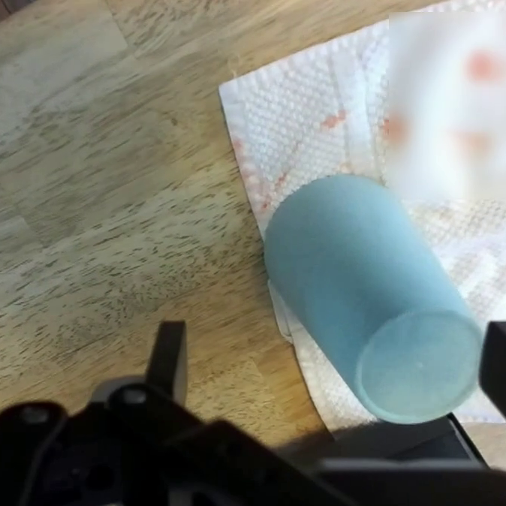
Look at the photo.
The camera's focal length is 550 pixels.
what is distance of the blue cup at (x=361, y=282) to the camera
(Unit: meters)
0.225 m
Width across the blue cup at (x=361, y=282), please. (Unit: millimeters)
64 mm
